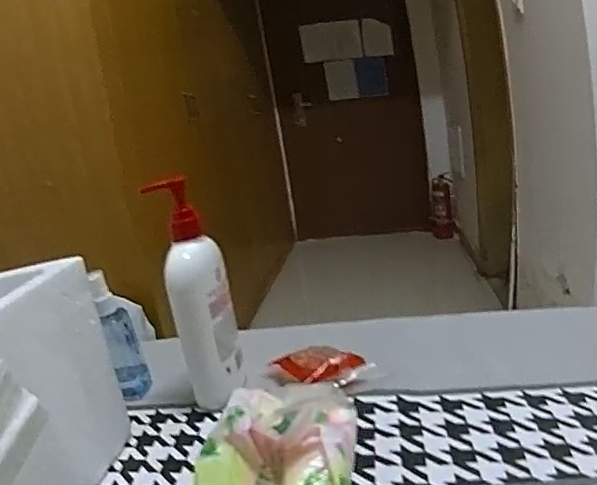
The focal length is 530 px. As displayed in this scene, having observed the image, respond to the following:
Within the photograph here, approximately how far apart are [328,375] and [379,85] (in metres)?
3.597

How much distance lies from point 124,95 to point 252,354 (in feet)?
4.145

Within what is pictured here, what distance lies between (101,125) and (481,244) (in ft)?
7.015

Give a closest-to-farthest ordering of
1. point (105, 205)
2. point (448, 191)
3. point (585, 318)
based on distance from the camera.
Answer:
point (585, 318)
point (105, 205)
point (448, 191)

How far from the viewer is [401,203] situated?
3941mm

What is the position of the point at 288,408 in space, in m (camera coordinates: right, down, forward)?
(-0.003, 0.043, 0.133)

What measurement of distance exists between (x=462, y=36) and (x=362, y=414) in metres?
2.655

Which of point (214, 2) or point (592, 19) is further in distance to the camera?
point (214, 2)

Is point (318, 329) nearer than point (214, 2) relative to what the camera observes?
Yes

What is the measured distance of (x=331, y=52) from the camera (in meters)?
3.737

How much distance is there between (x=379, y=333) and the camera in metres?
0.546

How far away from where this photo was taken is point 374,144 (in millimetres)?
3865

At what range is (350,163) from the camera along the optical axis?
392.2 centimetres

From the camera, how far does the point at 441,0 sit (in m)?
2.949

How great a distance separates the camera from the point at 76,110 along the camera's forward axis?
1.449 meters

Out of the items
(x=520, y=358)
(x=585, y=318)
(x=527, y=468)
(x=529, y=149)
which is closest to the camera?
(x=527, y=468)

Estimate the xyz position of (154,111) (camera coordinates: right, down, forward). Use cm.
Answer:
(-48.5, -47.6, 176.1)

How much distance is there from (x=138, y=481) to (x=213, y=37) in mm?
2548

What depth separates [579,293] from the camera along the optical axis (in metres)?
1.383

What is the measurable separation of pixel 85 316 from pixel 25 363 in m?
0.082

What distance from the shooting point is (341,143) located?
3.896 metres

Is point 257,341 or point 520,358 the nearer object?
point 520,358

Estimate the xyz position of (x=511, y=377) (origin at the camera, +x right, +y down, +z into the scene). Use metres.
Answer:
(0.190, 0.109, 0.428)
